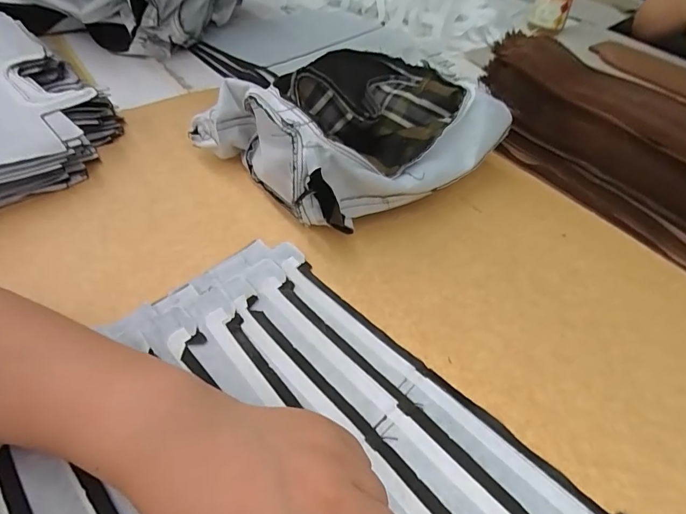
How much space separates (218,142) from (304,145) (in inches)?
5.43

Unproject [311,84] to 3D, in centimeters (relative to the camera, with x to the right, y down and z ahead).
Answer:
(-2.9, -15.5, 38.0)

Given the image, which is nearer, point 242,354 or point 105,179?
point 242,354

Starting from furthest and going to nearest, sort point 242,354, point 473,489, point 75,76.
1. point 75,76
2. point 242,354
3. point 473,489

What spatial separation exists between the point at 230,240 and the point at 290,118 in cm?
11.8

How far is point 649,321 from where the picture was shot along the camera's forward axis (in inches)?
13.71

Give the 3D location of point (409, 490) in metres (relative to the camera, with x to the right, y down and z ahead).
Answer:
(0.038, 0.136, 0.247)

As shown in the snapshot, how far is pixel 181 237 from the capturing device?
0.37m

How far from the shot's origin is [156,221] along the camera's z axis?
38.6cm

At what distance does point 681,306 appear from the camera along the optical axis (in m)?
0.36

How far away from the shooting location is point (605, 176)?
42.6cm

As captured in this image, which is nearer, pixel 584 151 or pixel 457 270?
pixel 457 270

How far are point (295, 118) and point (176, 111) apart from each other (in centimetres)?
25.3

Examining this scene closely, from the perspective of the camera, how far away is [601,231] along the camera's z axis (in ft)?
1.40

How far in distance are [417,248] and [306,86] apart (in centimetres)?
17.6

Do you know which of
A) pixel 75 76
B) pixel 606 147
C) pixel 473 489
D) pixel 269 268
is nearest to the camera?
pixel 473 489

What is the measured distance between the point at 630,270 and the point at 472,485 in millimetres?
263

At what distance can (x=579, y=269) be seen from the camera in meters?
0.39

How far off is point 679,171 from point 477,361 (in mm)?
254

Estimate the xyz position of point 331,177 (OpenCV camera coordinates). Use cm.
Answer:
(-0.9, -6.2, 32.9)

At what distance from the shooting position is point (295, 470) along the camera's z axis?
0.593ft

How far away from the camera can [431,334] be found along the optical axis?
320 millimetres

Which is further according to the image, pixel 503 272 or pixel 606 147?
pixel 606 147
